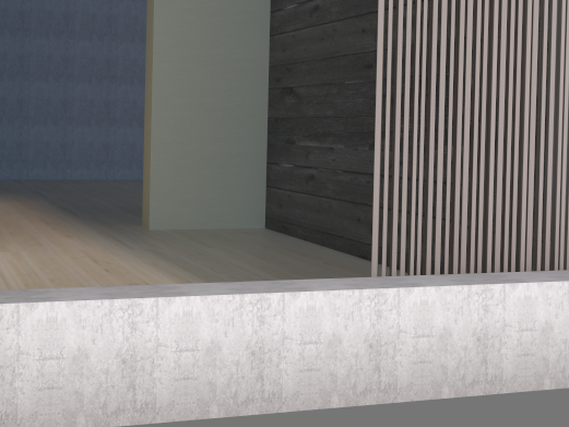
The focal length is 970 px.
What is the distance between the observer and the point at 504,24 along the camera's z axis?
115 inches

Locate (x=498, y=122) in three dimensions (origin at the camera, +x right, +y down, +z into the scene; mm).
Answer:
(652, -277, 2955)

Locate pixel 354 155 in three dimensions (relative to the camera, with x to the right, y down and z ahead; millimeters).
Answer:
(374, -312, 5196)

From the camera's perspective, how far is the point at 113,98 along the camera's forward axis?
1129cm

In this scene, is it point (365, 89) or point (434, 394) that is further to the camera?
point (365, 89)

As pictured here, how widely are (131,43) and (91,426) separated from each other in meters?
9.39

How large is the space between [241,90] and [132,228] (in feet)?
3.78

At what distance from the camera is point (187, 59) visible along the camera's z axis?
20.3 feet

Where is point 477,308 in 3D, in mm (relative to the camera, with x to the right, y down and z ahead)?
(537, 262, 2734)

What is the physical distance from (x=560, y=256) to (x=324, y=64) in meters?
2.73

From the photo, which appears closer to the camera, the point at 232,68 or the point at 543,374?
the point at 543,374

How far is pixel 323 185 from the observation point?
5583 millimetres

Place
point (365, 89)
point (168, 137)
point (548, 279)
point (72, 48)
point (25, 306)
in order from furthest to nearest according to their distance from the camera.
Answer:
point (72, 48)
point (168, 137)
point (365, 89)
point (548, 279)
point (25, 306)

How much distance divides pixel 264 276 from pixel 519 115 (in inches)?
69.9

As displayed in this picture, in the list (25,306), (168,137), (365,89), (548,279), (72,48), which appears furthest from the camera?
(72,48)

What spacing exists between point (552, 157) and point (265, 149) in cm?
356

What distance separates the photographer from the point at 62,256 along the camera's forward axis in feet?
16.2

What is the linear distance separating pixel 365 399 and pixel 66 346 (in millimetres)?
816

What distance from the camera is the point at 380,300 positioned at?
103 inches

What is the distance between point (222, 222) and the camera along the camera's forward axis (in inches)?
251

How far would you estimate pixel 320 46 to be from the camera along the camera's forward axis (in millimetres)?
5596

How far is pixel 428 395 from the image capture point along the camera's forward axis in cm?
270

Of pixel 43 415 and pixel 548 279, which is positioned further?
pixel 548 279
